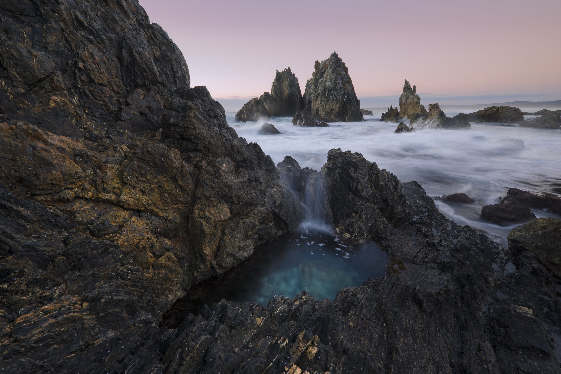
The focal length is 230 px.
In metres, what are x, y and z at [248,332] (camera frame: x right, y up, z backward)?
(-0.88, -4.06, -6.45)

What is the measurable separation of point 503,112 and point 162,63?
3496 inches

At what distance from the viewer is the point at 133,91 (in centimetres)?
1096

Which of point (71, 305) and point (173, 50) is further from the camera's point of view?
point (173, 50)

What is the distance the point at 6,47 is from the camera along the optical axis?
7.71 m

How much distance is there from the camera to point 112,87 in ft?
34.2

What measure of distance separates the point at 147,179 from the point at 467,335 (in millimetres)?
12946

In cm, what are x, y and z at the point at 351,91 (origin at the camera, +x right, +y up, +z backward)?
(2253, 3048, -7362)

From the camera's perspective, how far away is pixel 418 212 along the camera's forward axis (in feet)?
47.9

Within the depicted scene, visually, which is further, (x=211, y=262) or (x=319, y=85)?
(x=319, y=85)

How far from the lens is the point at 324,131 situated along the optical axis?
55.7m

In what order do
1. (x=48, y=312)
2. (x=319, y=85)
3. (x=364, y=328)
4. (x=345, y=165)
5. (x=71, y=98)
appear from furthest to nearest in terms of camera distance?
(x=319, y=85) > (x=345, y=165) > (x=71, y=98) > (x=364, y=328) > (x=48, y=312)

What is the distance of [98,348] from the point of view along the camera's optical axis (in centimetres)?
574

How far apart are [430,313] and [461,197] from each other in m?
15.5

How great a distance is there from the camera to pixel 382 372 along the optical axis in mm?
6016

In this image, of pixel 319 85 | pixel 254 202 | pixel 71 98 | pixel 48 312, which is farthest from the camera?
pixel 319 85

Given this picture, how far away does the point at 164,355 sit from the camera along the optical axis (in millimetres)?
5746

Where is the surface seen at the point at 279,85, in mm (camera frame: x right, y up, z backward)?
(-292, 34837, -79312)

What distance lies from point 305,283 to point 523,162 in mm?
38009

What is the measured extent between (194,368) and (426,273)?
9854mm

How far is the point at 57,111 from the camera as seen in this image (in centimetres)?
843

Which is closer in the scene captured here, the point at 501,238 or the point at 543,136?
the point at 501,238

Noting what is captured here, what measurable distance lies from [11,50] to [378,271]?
1720 cm
